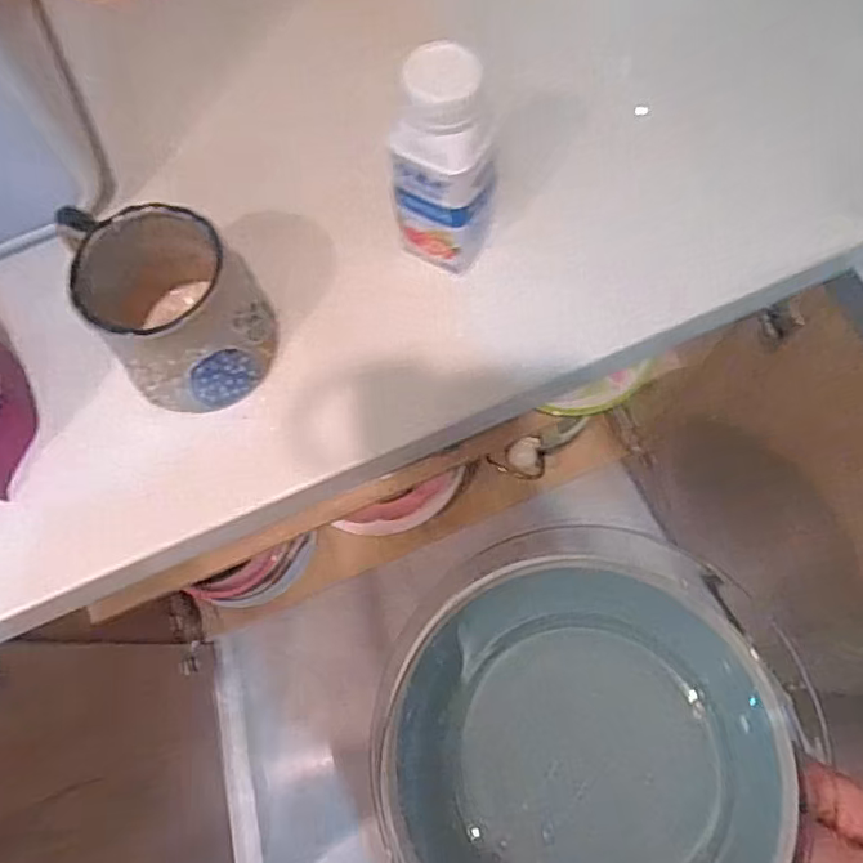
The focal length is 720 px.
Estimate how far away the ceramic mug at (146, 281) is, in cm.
40.6
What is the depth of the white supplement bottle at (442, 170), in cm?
39.7
